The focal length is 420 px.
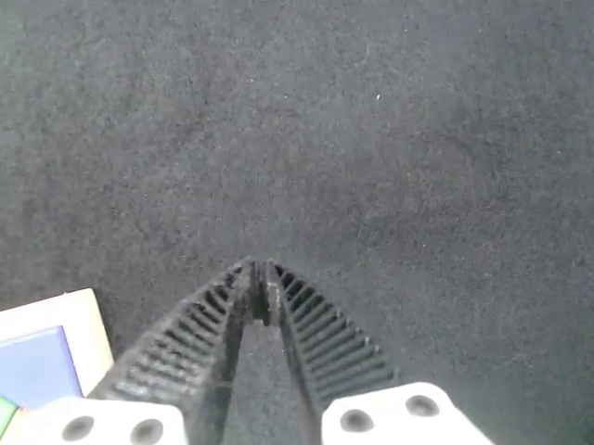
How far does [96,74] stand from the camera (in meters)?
0.163

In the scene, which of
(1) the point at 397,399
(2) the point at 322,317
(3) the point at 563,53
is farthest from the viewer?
(3) the point at 563,53

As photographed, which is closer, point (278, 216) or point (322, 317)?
point (322, 317)

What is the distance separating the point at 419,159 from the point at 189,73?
93mm

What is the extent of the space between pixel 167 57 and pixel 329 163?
0.074 m

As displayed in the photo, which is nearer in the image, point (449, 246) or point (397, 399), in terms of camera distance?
point (397, 399)

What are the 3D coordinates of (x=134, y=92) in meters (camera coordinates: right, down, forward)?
(-0.060, -0.047, 0.162)

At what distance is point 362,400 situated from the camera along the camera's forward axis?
0.253 feet

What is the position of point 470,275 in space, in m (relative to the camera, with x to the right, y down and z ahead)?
(0.066, 0.022, 0.156)

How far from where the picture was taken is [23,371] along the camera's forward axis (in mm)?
156

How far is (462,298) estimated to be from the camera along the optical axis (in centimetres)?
15.6

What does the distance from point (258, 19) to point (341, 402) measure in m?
0.138

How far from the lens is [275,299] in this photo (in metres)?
0.117

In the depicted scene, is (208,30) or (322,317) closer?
(322,317)

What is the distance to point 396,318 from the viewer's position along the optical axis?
6.18 inches

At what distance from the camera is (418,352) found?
157 millimetres

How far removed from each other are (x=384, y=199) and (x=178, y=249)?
0.080m

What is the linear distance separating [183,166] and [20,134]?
6.5 cm

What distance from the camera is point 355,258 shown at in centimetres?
15.8

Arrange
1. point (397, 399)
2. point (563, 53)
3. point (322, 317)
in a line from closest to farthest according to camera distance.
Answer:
point (397, 399) → point (322, 317) → point (563, 53)

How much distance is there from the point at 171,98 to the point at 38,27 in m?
0.060

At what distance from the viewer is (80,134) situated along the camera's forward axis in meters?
0.163

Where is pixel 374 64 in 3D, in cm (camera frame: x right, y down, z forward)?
(3.1, -5.6, 15.7)
